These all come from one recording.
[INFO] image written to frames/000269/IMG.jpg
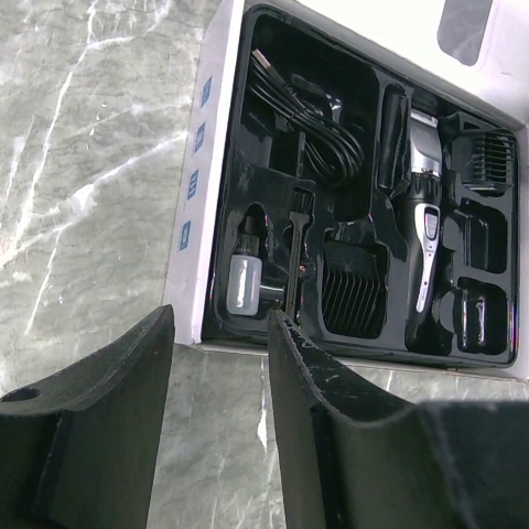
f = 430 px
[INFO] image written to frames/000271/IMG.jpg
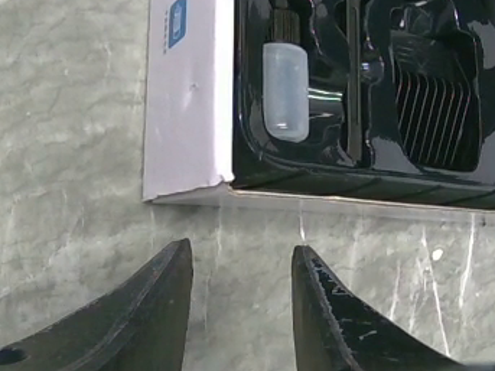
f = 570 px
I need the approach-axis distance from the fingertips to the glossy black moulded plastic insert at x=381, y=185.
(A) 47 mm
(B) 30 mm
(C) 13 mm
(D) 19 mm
A
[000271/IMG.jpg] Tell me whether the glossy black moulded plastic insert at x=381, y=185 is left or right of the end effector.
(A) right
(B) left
A
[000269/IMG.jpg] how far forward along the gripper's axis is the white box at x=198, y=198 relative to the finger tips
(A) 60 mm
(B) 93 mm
B
